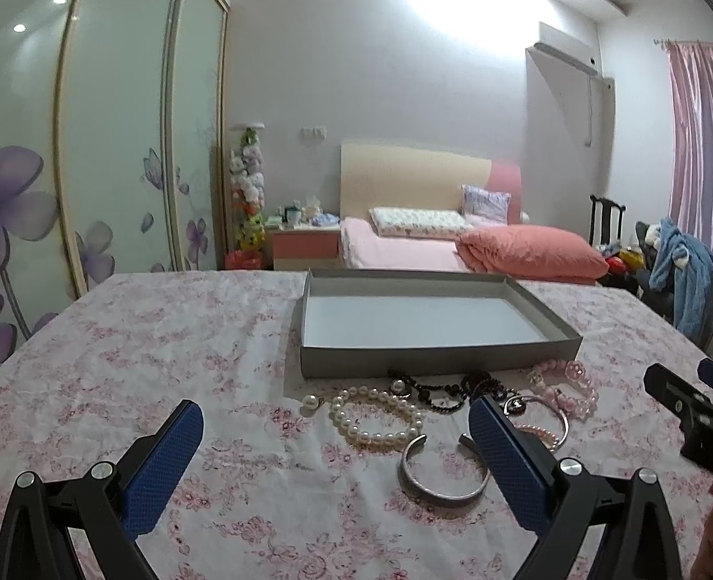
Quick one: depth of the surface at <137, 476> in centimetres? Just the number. 6
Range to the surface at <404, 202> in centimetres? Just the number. 228
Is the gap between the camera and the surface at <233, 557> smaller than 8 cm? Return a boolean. false
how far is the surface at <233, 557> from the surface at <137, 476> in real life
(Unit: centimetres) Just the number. 12
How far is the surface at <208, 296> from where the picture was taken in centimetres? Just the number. 43
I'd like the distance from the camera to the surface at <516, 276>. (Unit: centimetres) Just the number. 129
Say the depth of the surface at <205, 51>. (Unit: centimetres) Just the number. 145
